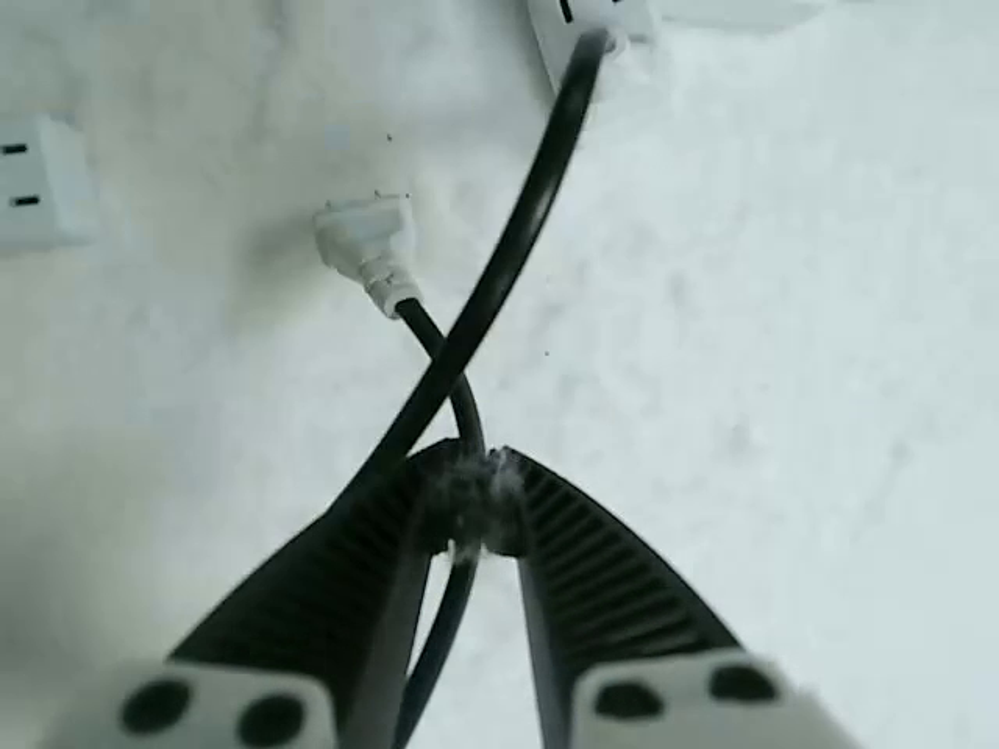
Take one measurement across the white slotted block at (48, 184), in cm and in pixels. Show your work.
Physical size ≈ 3.0 cm
Edges: (48, 116), (48, 247)
Size in the image = 247 - 116 = 131 px
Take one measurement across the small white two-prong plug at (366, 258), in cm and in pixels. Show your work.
Physical size ≈ 2.3 cm
Edges: (325, 263), (412, 254)
Size in the image = sqrt((412 - 325)^2 + (263 - 254)^2) = 87 px
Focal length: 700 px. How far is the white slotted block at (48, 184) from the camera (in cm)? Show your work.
Depth = focal length * physical size / size in the image = 700 * 3.0 / 131 = 16.0 cm
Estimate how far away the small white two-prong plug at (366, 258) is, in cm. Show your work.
Depth = focal length * physical size / size in the image = 700 * 2.3 / 87 = 18.5 cm
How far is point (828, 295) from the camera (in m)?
0.205
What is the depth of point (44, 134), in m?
0.160
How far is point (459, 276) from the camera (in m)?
0.192
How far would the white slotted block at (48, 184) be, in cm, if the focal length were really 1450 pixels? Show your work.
Depth = focal length * physical size / size in the image = 1450 * 3.0 / 131 = 33.2 cm
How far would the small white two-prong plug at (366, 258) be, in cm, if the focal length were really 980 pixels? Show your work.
Depth = focal length * physical size / size in the image = 980 * 2.3 / 87 = 25.9 cm
